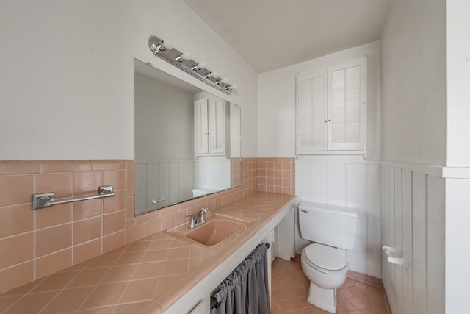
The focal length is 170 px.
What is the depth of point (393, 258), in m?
1.022
